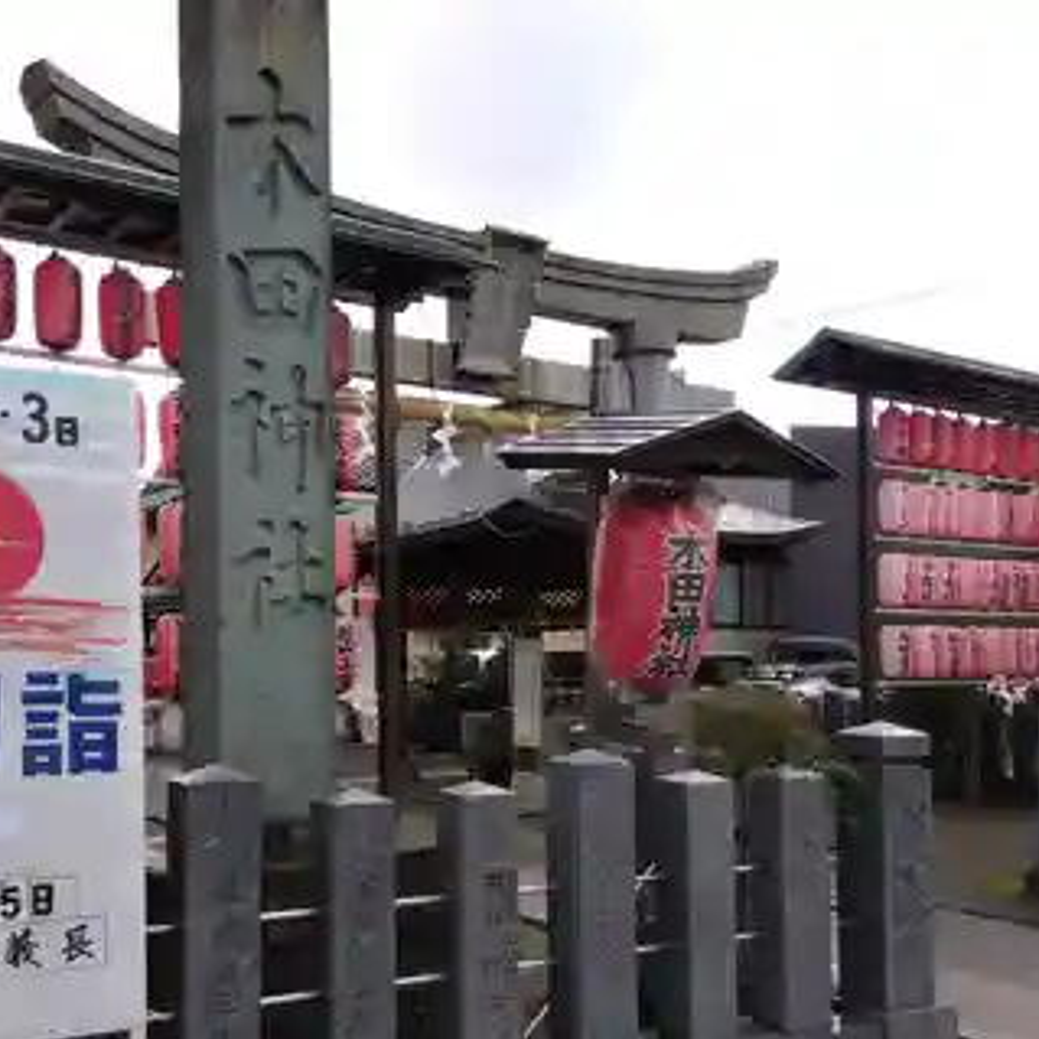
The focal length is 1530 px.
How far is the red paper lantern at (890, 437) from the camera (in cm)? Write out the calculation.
Edges: (892, 404), (892, 463)
Actual span ≈ 41.7 cm
Span in the image = 463 - 404 = 59 px
Distance = focal length * actual span / span in the image = 1530 * 41.7 / 59 = 1081.4 cm
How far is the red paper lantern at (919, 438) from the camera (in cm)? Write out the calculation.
Edges: (921, 411), (921, 466)
Actual span ≈ 39.4 cm
Span in the image = 466 - 411 = 55 px
Distance = focal length * actual span / span in the image = 1530 * 39.4 / 55 = 1096.0 cm
